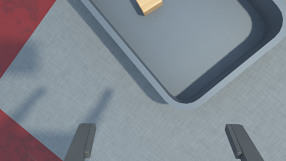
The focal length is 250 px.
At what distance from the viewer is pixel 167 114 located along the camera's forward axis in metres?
0.360

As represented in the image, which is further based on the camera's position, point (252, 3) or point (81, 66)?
point (81, 66)

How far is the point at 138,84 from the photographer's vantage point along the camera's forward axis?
1.189 feet

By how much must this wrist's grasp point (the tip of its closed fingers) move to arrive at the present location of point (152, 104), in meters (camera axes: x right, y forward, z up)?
(0.005, 0.232, -0.010)

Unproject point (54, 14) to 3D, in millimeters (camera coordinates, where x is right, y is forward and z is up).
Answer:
(-129, 370, 96)

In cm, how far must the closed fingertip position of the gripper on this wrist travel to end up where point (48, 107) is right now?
28.9

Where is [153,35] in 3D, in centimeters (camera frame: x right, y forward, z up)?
(1.4, 35.5, 6.2)

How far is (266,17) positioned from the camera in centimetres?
32.7

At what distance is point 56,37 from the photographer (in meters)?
0.371

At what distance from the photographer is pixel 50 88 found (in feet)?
1.231

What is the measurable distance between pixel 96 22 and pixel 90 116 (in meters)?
0.135

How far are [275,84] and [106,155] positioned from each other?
256 mm

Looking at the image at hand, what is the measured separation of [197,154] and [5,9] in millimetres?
351

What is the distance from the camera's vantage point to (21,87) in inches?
14.94

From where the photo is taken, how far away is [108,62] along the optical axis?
1.199 ft

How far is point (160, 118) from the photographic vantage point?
14.23 inches

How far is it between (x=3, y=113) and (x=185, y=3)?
1.024 ft

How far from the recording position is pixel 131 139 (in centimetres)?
36.7

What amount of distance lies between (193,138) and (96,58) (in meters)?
0.178

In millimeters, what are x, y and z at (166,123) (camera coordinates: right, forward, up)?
(33, 361, -60)

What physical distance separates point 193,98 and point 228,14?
12.3 cm

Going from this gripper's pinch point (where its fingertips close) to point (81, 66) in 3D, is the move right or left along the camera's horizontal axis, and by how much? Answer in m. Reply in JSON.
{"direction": "left", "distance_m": 0.097}

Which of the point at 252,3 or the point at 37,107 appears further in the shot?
the point at 37,107
